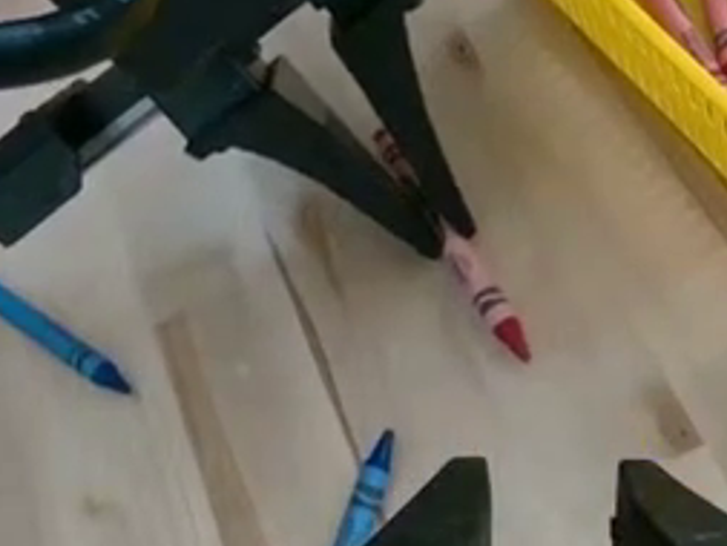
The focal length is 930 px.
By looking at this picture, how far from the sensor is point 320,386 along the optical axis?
0.904 ft

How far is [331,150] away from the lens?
26.9cm

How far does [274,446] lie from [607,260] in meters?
0.110

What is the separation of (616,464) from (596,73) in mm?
128

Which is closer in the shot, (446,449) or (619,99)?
(446,449)

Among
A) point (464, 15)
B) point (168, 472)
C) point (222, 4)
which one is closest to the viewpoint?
point (222, 4)

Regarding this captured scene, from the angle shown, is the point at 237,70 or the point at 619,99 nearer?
the point at 237,70

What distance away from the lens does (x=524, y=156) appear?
290 millimetres

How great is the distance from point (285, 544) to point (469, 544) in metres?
0.187

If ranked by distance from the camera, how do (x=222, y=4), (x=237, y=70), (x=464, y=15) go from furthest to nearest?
(x=464, y=15) → (x=237, y=70) → (x=222, y=4)

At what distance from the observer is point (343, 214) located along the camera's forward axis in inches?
11.86

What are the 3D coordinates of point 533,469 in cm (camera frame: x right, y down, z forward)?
(4.6, 5.3, 24.5)

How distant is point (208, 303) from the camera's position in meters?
0.301

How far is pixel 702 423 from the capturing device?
0.236 m

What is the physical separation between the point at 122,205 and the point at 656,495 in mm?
268

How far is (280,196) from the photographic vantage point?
0.312m

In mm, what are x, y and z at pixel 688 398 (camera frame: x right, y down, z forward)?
(87, 33, 240)

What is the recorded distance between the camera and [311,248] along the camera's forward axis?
29.9cm

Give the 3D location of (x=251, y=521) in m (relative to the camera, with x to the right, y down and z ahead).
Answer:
(-0.031, 0.070, 0.263)

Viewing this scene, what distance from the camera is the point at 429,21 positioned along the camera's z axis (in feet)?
1.071

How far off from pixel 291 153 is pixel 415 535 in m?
0.195

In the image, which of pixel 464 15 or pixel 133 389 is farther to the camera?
pixel 464 15

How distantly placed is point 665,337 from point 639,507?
172 mm
